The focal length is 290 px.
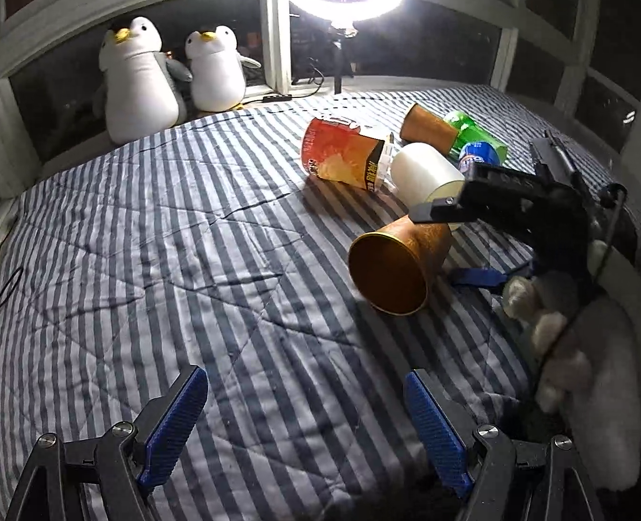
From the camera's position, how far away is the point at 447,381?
0.212 meters

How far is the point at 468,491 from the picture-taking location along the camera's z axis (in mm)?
52

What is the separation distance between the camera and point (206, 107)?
1.827 ft

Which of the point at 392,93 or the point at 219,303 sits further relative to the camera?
the point at 392,93

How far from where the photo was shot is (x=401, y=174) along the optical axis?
1.065 feet

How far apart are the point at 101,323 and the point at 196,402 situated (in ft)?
0.686

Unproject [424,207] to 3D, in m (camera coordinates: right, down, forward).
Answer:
(0.081, -0.043, 0.219)

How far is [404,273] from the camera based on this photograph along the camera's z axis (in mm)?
262

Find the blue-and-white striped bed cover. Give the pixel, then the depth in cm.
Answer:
(161, 259), 28.4 cm

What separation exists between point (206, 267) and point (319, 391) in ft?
0.533

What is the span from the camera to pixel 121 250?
0.291 meters

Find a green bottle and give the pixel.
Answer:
(471, 132)

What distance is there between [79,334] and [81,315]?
2.3 centimetres

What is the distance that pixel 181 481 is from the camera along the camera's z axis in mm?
150

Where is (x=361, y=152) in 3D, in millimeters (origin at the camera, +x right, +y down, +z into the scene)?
(46, -123, 314)

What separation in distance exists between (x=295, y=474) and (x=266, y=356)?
0.313 feet

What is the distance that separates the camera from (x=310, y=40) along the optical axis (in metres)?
0.601

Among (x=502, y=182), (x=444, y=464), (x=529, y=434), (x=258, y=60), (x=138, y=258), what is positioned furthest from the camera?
(x=258, y=60)

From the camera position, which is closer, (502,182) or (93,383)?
(502,182)
